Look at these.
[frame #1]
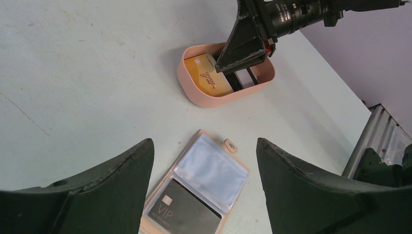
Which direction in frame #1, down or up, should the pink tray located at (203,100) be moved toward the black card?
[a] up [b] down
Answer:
b
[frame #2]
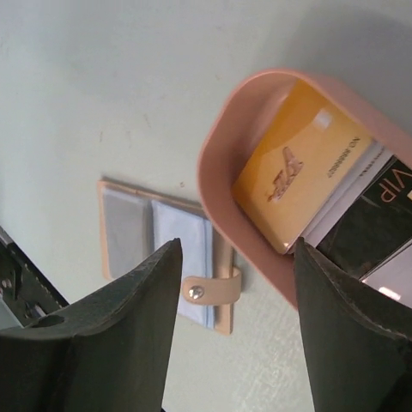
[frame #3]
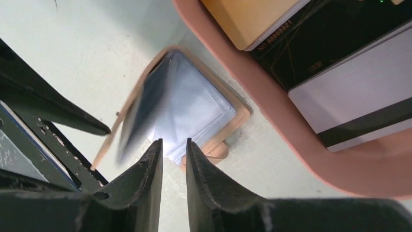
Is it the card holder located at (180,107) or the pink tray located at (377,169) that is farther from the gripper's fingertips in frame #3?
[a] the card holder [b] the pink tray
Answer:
b
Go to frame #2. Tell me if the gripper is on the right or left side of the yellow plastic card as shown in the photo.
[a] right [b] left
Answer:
b
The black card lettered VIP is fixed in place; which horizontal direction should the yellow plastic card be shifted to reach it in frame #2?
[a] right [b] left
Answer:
a
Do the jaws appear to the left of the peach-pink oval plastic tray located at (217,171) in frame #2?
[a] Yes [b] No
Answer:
b
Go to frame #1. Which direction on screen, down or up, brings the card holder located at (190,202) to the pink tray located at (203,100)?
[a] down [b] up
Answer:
b
